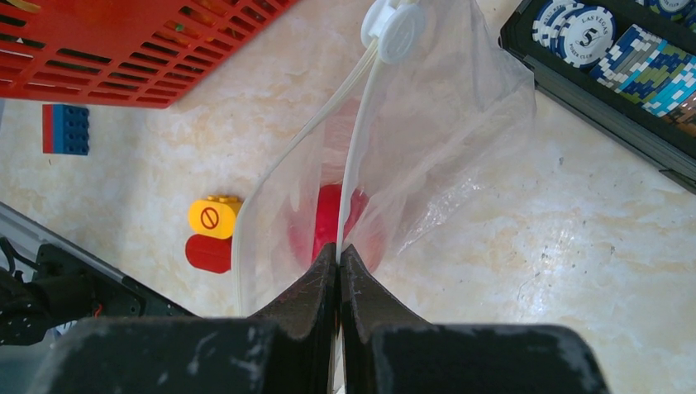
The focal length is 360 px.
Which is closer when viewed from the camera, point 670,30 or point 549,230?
point 670,30

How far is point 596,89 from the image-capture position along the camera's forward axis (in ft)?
0.818

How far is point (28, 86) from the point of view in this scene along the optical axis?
0.936 ft

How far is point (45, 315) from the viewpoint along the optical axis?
40.8cm

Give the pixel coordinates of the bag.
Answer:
(445, 122)

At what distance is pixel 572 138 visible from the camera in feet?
0.983

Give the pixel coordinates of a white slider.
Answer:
(395, 27)

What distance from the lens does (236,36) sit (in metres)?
0.367

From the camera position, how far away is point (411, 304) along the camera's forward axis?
350mm

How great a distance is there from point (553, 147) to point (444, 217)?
0.110 meters

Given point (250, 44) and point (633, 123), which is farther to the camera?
point (250, 44)

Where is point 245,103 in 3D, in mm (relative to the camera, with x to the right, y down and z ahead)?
(-115, -104, 400)

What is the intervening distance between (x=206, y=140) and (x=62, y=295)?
26.5cm

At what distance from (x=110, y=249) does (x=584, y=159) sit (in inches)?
22.01

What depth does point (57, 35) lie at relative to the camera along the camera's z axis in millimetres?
250

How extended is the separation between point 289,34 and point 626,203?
1.157 feet

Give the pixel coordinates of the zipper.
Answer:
(354, 155)

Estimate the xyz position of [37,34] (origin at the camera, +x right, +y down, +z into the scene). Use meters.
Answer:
(-0.212, -0.111, 0.243)

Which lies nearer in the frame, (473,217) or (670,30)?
(670,30)

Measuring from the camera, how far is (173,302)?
44.9 centimetres
